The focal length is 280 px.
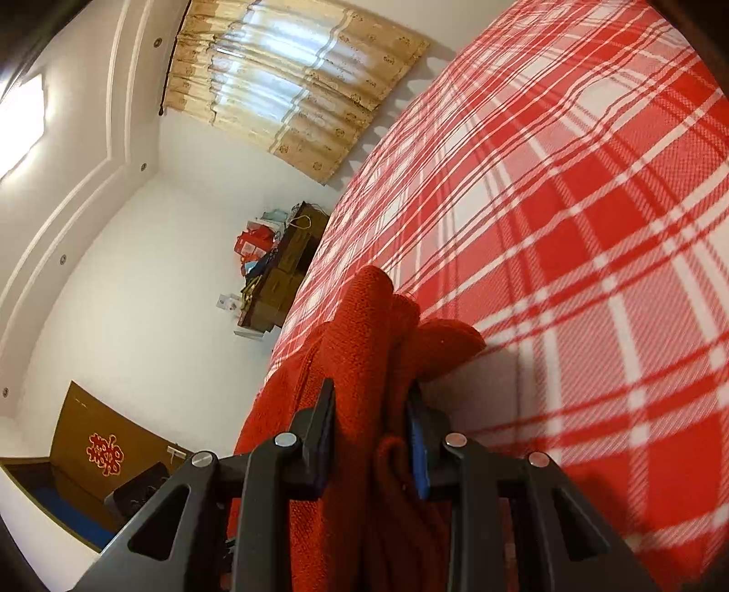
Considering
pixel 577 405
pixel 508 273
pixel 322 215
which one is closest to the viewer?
pixel 577 405

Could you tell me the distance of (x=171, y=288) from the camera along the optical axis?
201.7cm

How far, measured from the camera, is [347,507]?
0.251 feet

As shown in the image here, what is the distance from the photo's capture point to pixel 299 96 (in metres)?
1.560

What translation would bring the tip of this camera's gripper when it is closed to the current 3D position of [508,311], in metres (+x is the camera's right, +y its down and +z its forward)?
(0.081, -0.038, 0.020)

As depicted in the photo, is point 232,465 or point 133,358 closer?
point 232,465

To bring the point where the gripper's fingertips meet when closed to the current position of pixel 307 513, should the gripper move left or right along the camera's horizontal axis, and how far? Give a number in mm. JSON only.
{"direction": "left", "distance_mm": 23}

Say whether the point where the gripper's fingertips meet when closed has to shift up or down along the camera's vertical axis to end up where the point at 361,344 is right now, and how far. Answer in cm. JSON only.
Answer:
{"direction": "up", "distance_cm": 2.5}

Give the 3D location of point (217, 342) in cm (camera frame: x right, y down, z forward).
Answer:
(-126.5, 24.1, 209.9)

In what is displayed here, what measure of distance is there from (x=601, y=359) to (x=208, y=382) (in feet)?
7.765

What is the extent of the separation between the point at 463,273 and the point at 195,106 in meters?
2.762

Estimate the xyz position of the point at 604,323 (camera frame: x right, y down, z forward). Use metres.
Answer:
(0.105, 0.004, 0.091)

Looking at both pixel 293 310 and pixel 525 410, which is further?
pixel 293 310

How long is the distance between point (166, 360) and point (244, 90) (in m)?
2.253

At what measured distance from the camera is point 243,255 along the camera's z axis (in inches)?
95.07

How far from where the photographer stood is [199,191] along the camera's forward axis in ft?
8.149

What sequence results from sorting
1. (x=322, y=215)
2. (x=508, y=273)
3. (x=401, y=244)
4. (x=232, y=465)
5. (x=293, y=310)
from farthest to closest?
(x=322, y=215) → (x=293, y=310) → (x=401, y=244) → (x=508, y=273) → (x=232, y=465)

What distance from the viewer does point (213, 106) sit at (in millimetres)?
1610

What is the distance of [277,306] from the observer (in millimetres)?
1954

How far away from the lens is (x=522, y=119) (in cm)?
19.2

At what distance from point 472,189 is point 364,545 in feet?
0.902

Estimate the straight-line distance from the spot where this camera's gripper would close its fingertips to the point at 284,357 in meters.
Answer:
0.598

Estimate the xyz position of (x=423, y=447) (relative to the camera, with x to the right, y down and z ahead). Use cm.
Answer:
(1.6, 3.9, 7.4)

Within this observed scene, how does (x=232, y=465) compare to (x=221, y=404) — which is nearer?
(x=232, y=465)

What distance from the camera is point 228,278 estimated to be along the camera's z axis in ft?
7.731

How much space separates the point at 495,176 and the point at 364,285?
0.183 metres

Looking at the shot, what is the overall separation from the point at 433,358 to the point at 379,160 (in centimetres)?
88.9
